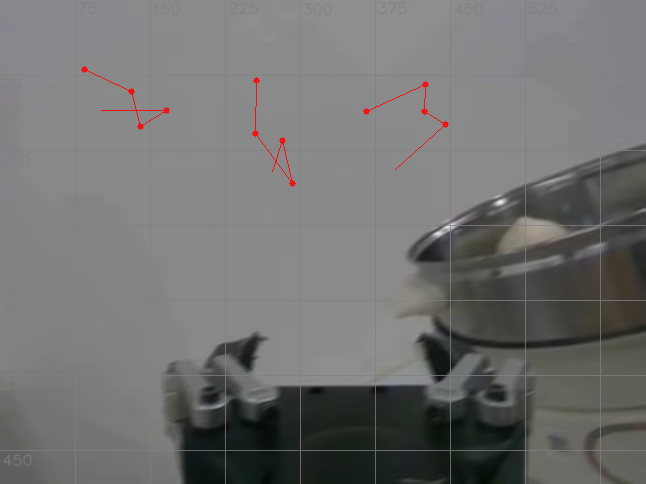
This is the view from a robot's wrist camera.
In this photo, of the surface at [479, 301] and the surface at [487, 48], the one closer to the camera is the surface at [479, 301].
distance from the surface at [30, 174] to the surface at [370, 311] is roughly 537 mm
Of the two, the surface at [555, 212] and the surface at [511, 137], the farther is the surface at [511, 137].
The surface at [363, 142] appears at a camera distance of 665 mm.
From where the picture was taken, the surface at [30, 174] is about 602 mm away.
